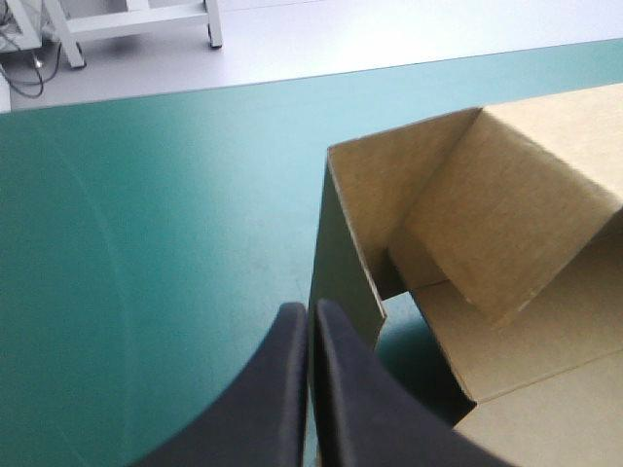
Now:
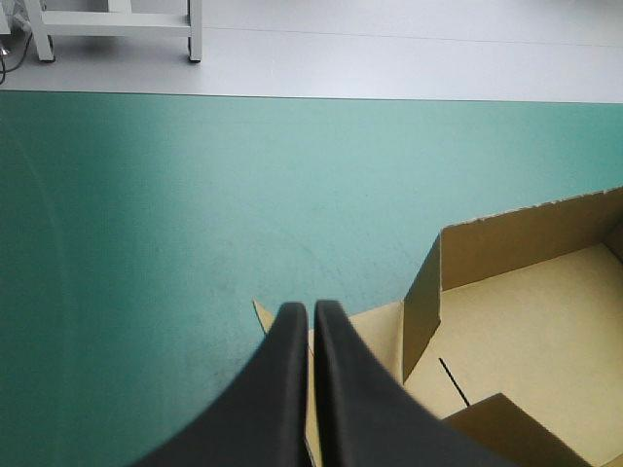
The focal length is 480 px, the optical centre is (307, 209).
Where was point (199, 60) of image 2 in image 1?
[220, 46]
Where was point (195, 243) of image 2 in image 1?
[229, 228]
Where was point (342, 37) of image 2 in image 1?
[359, 1]
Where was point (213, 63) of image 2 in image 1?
[235, 46]
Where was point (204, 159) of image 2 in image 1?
[229, 148]
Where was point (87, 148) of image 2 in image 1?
[122, 151]
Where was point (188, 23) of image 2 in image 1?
[205, 10]
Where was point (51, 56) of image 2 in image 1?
[81, 62]
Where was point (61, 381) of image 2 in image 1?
[127, 361]
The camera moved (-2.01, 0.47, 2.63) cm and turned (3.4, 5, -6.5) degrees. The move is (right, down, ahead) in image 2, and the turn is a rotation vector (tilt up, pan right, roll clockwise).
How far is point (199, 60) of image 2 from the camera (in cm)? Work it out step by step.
Match in image 1: (220, 46)
Lens distortion: small
Corrected for the turn = (220, 46) rotated by (-3.4, -5, 6.5) degrees = (196, 63)
Shift in x = 196 - 199 = -3 px, too small to triangulate
Depth: about 195.1 cm
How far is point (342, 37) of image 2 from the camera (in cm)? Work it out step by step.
Match in image 1: (359, 1)
Lens distortion: small
Corrected for the turn = (359, 1) rotated by (-3.4, -5, 6.5) degrees = (337, 40)
Shift in x = 337 - 342 = -5 px, too small to triangulate
Depth: about 220.3 cm
